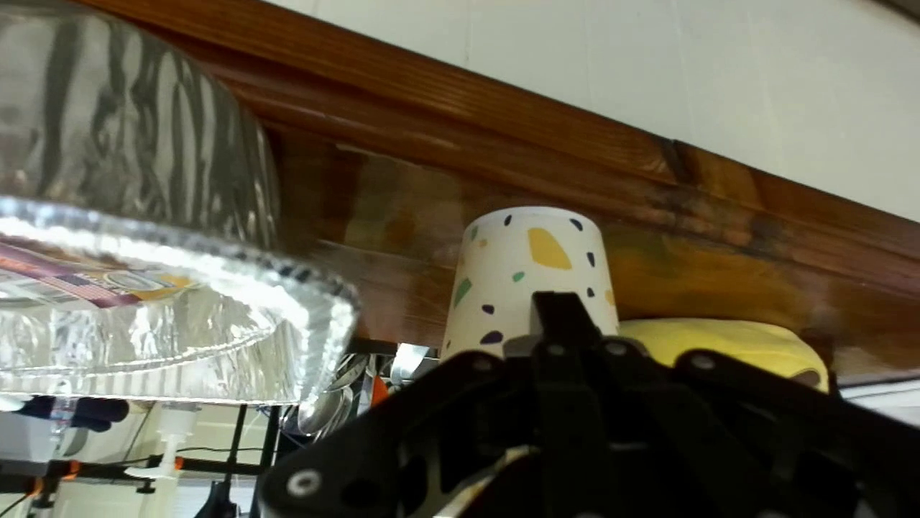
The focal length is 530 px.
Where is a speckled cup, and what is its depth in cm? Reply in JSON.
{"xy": [532, 250], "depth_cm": 19.0}
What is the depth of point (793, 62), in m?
0.418
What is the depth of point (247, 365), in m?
0.340
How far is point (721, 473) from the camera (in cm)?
7.9
